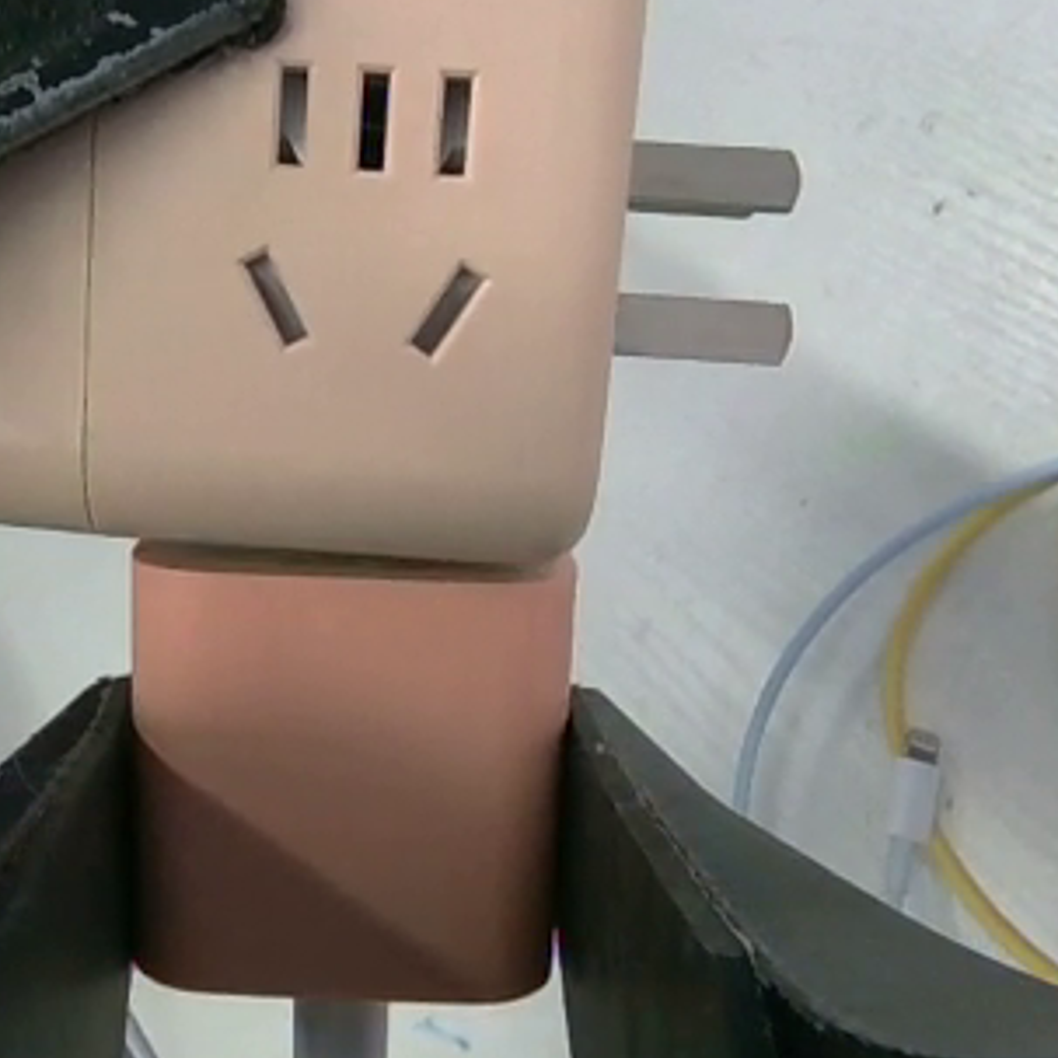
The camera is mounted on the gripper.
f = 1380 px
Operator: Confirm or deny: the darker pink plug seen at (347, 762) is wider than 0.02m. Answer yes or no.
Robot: Yes
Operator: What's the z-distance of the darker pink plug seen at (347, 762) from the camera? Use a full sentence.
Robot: The range from the camera to the darker pink plug seen at (347, 762) is 0.124m.
